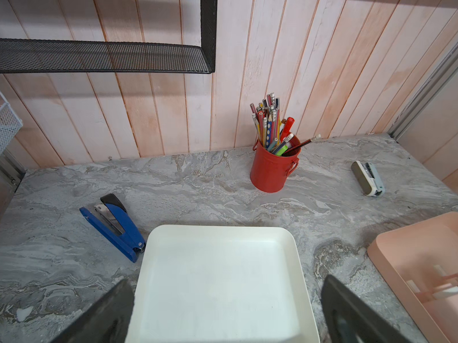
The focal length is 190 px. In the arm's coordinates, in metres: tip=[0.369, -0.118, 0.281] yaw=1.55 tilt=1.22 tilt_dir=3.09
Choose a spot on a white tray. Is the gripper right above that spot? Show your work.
White tray: at (221, 286)
Where the gripper would land: (213, 339)
Error right in the image ≈ 0.010 m
Error up in the image ≈ 0.066 m
Image right, in the arm's axes = (cos(yaw), sin(yaw)) = (cos(1.55), sin(1.55)) = (0.021, 1.000)
Image up, in the arm's axes = (-sin(yaw), cos(yaw)) = (-1.000, 0.021)
Move = error right × image right + error up × image up = 0.010 × (0.021, 1.000) + 0.066 × (-1.000, 0.021) = (-0.066, 0.011) m
Target = tip + move = (0.369, -0.118) + (-0.066, 0.011) = (0.303, -0.107) m
Distance to move = √((-0.066)² + 0.011²) = 0.067 m
Lined up (within 0.02 m)? 0.067 ≥ 0.02, so no
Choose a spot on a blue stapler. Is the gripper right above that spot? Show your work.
Blue stapler: at (122, 233)
Where the gripper would land: (213, 339)
Error right in the image ≈ -0.175 m
Error up in the image ≈ 0.140 m
Image right, in the arm's axes = (cos(yaw), sin(yaw)) = (cos(1.55), sin(1.55)) = (0.021, 1.000)
Image up, in the arm's axes = (-sin(yaw), cos(yaw)) = (-1.000, 0.021)
Move = error right × image right + error up × image up = -0.175 × (0.021, 1.000) + 0.140 × (-1.000, 0.021) = (-0.144, -0.172) m
Target = tip + move = (0.369, -0.118) + (-0.144, -0.172) = (0.225, -0.290) m
Distance to move = √((-0.144)² + (-0.172)²) = 0.224 m
Lined up (within 0.02 m)? 0.224 ≥ 0.02, so no
